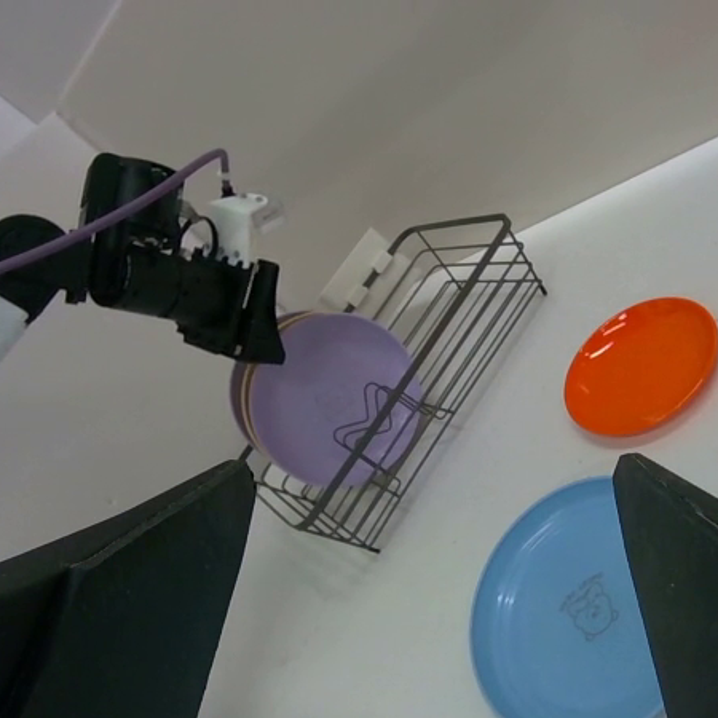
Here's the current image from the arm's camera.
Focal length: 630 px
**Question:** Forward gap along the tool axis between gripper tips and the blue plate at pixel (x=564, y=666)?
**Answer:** 2.1 inches

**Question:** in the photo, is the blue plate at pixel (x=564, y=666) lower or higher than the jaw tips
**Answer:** lower

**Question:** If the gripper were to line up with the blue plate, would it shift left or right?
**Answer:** right

